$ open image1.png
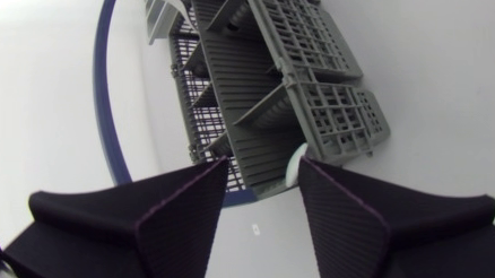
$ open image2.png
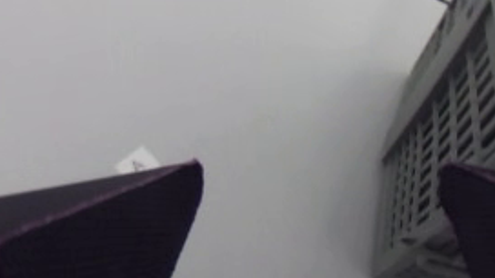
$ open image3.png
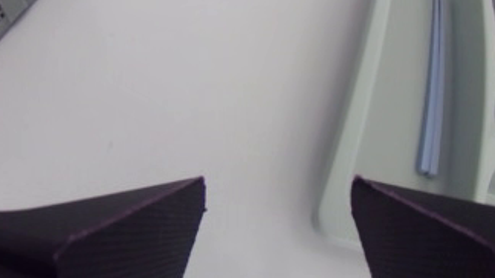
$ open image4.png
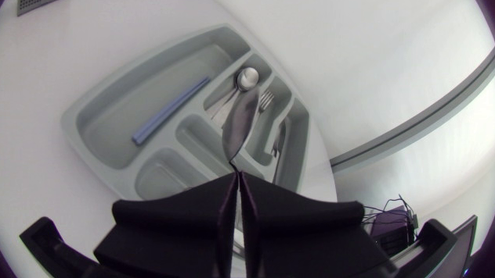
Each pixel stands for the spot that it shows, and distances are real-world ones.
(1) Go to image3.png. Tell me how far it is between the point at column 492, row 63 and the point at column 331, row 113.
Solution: 11.3 cm.
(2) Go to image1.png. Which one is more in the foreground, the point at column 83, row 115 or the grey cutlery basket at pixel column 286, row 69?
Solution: The grey cutlery basket at pixel column 286, row 69.
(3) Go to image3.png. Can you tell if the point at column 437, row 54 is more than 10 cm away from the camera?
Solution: Yes.
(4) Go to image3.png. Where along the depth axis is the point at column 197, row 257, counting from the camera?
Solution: 17.1 cm.
